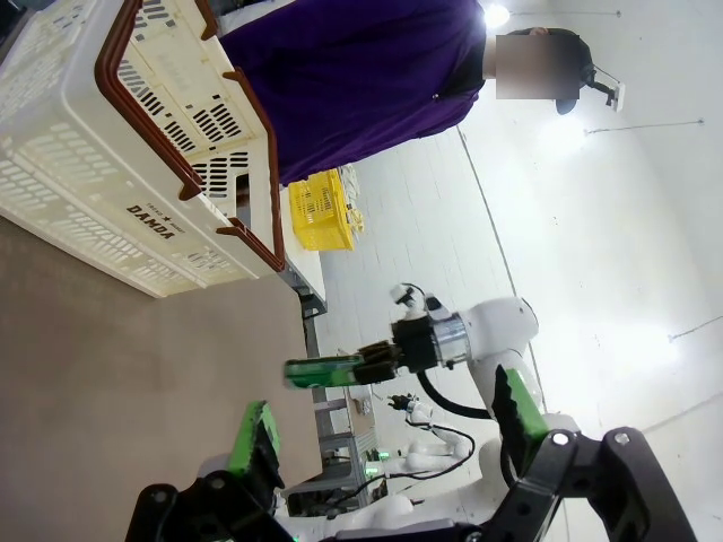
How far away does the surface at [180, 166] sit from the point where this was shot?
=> 30.2 centimetres
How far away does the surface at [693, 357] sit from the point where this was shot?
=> 334.8 centimetres
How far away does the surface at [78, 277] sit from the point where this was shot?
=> 39.2 centimetres
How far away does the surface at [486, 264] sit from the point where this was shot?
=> 422.7 centimetres
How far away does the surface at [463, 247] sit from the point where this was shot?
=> 433.5 centimetres
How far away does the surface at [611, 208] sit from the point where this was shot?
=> 399.9 centimetres
